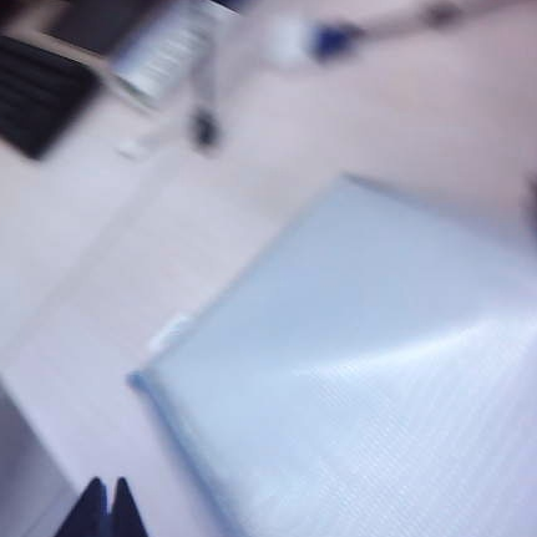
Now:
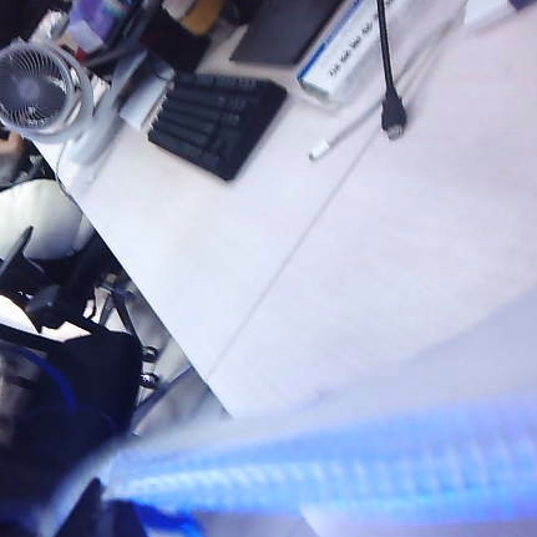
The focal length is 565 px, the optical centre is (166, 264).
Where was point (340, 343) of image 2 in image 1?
[138, 339]
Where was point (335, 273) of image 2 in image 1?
[138, 271]
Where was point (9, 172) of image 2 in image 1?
out of view
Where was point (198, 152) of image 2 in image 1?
[3, 123]
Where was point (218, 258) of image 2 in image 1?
[16, 239]
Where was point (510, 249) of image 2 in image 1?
[290, 271]
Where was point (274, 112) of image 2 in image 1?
[87, 99]
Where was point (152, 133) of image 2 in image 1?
out of view
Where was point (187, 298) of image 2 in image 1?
out of view
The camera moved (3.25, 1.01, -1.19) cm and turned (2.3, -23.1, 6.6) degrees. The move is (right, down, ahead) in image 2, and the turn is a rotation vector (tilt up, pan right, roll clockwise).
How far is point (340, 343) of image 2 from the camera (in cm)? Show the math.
In image 1: (138, 339)
Lens distortion: small
With the camera's turn undone = (138, 339) rotated by (-2.3, 23.1, -6.6) degrees = (386, 357)
Disparity in x = 386 - 340 = 46 px
Pixels from centre = 386 - 166 = 220 px
Depth = (focal length * move right - pixels from centre * move ahead) / disparity = (565 * 3.25 - 220 * (-1.19)) / 46 = (1836.25 - (-261.8)) / 46 = 2098.05 / 46 = 45.6 cm
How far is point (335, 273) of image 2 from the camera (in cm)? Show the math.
In image 1: (138, 271)
Lens distortion: small
With the camera's turn undone = (138, 271) rotated by (-2.3, 23.1, -6.6) degrees = (377, 285)
Disparity in x = 377 - 335 = 42 px
Pixels from centre = 377 - 166 = 211 px
Depth = (focal length * move right - pixels from centre * move ahead) / disparity = (565 * 3.25 - 211 * (-1.19)) / 42 = (1836.25 - (-251.09)) / 42 = 2087.34 / 42 = 49.7 cm
